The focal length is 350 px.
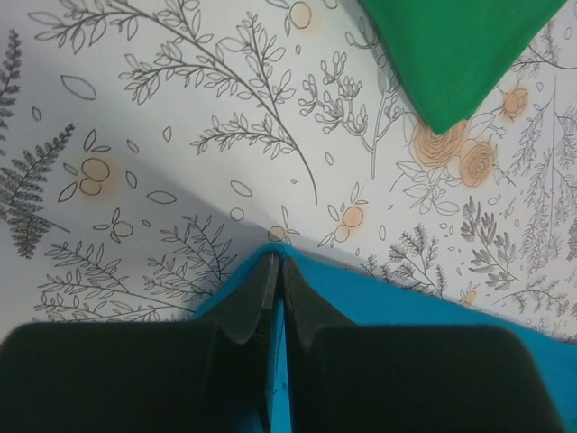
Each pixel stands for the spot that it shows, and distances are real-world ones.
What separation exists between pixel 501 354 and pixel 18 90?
0.134 meters

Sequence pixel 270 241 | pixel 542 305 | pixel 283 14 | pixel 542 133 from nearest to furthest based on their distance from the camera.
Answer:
1. pixel 283 14
2. pixel 270 241
3. pixel 542 133
4. pixel 542 305

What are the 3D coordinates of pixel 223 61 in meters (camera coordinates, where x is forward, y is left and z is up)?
(0.126, 0.021, 0.057)

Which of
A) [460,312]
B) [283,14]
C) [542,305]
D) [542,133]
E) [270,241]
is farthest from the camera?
[542,305]

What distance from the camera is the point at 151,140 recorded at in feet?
0.413

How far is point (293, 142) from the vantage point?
0.491ft

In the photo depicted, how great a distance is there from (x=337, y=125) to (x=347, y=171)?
0.023 metres

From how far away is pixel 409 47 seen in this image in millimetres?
138

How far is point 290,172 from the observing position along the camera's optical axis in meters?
0.155

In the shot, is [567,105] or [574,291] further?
[574,291]

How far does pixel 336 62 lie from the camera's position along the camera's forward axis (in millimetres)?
145

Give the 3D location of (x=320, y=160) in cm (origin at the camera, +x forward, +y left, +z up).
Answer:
(15.9, -1.8, 2.7)

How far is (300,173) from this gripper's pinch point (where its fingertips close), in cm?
4.0

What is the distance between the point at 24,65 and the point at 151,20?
0.040m

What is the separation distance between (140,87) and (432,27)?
111mm

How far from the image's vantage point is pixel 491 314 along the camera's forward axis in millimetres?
278

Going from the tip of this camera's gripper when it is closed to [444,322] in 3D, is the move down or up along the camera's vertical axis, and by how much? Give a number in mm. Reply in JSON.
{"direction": "down", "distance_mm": 52}

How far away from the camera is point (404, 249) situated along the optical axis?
0.205 m

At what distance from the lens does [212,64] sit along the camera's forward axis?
0.410ft

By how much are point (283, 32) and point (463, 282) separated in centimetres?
20.4

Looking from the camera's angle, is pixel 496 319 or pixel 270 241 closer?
pixel 270 241

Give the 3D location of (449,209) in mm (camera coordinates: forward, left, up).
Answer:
(209, -100, 6)

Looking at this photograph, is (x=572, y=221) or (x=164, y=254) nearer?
(x=164, y=254)

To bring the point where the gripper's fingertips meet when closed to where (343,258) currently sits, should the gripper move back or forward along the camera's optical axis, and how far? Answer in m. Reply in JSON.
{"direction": "forward", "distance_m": 0.037}

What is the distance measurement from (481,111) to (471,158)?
0.085ft

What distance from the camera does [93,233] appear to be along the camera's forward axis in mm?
129

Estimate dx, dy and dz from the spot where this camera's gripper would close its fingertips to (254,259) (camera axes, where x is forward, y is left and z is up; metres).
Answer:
(0.012, 0.011, 0.000)
